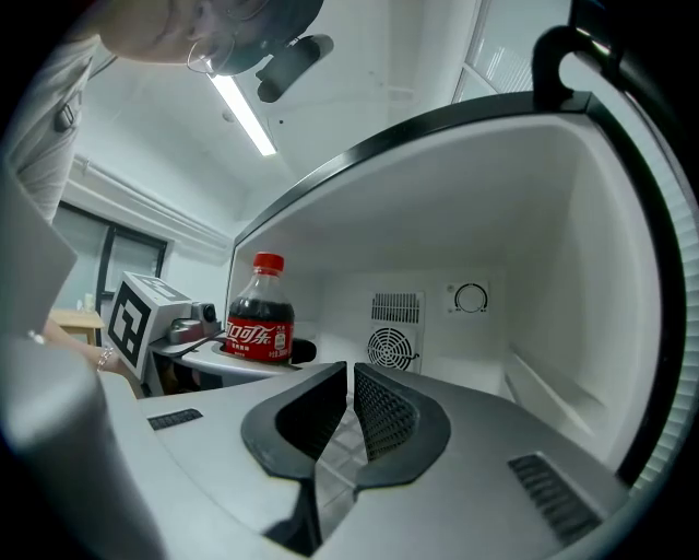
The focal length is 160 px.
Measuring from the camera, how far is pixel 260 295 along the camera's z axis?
0.415ft

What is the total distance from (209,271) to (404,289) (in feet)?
10.070

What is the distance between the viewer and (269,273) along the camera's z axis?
0.466ft

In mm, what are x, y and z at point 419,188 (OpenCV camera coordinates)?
(39, -52, 82)

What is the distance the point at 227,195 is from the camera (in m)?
2.288

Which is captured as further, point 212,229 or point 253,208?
point 253,208

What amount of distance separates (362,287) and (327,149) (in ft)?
8.807

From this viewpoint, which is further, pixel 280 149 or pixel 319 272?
pixel 280 149

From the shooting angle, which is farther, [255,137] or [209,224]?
[209,224]

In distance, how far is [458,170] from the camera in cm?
6.3

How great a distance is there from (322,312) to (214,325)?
23.5 centimetres

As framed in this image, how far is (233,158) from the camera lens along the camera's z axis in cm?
191.6

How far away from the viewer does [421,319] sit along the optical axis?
23.5cm

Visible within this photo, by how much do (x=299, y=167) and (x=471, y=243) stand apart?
3097mm

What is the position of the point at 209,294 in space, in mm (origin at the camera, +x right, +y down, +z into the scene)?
(-2304, 236, 2208)

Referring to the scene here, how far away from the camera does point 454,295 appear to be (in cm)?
20.9

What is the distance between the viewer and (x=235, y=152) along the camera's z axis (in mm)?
1823
